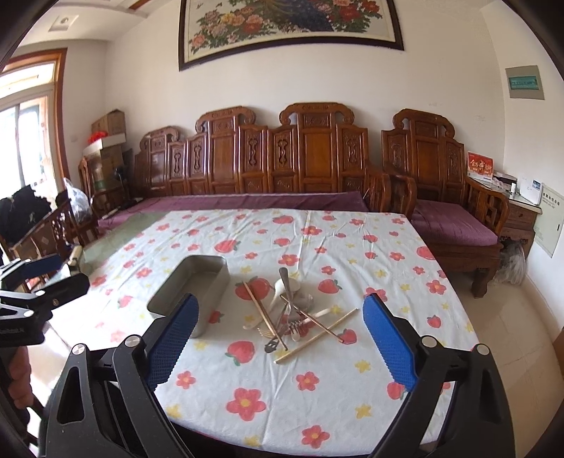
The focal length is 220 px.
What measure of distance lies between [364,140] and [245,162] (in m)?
0.866

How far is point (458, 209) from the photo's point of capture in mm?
1073

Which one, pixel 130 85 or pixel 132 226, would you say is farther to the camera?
pixel 130 85

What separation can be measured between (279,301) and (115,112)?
2.464 metres

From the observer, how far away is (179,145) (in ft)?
5.266

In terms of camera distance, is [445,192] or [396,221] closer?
[396,221]

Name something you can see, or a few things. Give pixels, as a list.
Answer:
- side cabinet (518,211)

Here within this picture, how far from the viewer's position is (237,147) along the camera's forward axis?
4.925 feet

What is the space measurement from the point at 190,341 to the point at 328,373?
253 mm

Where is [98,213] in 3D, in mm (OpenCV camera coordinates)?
(-1594, -210, 1391)

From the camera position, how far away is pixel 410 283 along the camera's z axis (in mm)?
448

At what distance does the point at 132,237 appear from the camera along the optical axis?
2.534ft

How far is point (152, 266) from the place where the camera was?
0.580 meters

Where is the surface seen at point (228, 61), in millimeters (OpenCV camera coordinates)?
(-407, -1383, 1255)

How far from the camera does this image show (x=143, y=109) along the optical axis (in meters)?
1.540

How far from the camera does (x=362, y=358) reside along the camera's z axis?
30.2cm

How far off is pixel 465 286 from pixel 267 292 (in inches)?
42.93

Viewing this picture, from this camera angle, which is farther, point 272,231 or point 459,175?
point 459,175
